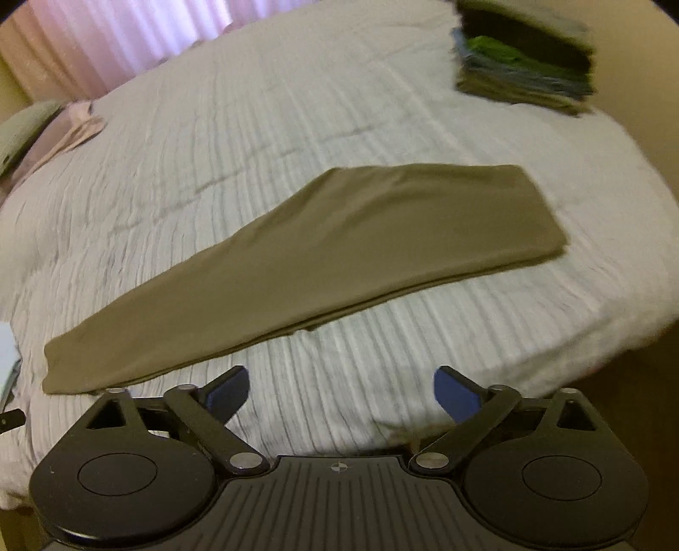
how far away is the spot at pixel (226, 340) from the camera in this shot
0.353 m
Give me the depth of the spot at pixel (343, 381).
0.300 m
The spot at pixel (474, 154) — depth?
0.445 m
